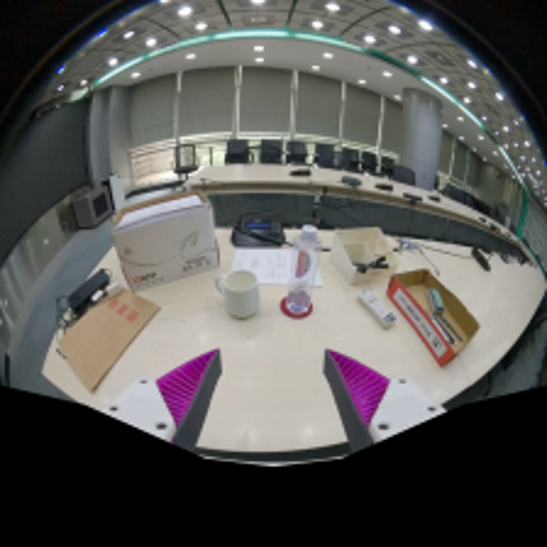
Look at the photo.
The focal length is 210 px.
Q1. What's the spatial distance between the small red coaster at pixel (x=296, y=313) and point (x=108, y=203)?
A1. Approx. 4.26 m

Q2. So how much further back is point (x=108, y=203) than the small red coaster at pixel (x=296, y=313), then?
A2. Approx. 2.39 m

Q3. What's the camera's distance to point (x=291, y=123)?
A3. Approx. 4.29 m

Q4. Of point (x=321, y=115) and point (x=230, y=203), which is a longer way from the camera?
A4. Point (x=321, y=115)

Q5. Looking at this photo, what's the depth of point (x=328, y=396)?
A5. Approx. 0.38 m

